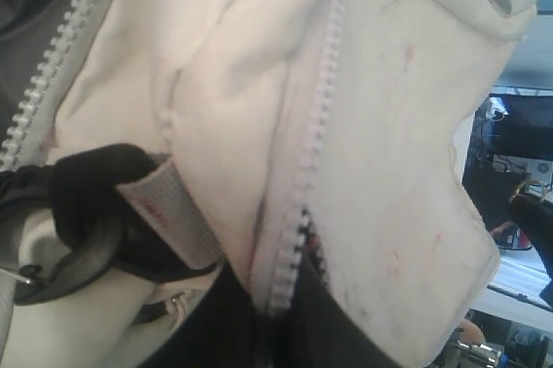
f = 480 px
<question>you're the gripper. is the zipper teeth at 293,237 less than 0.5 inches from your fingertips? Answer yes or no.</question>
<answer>no</answer>
